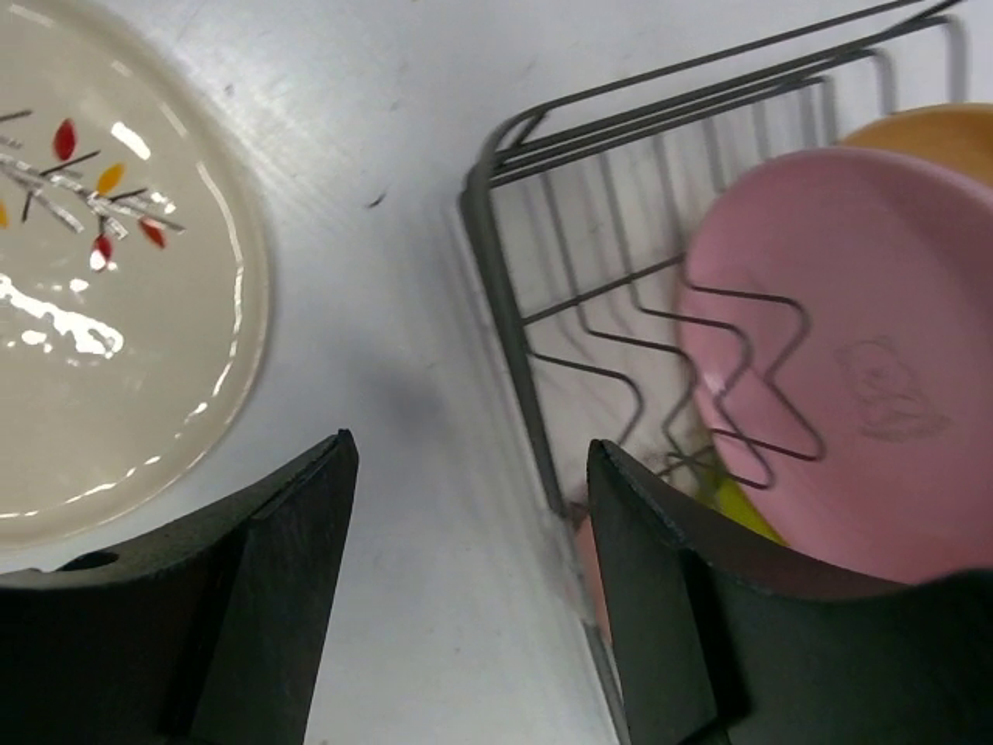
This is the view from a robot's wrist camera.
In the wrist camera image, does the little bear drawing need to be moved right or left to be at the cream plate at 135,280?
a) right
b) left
b)
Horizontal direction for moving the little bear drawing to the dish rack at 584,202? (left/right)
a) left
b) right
a)
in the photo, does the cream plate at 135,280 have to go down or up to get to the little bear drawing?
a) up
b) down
b)
